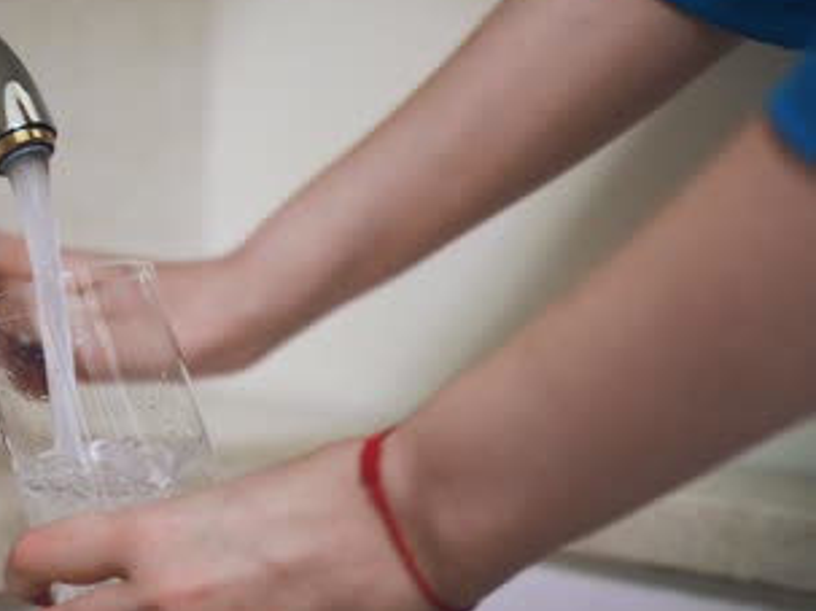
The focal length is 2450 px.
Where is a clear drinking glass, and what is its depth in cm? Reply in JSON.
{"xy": [106, 394], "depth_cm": 89.3}
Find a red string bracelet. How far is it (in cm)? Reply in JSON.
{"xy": [397, 526], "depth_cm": 76.5}
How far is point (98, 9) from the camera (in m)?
1.185
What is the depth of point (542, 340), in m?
0.743
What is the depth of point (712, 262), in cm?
70.6
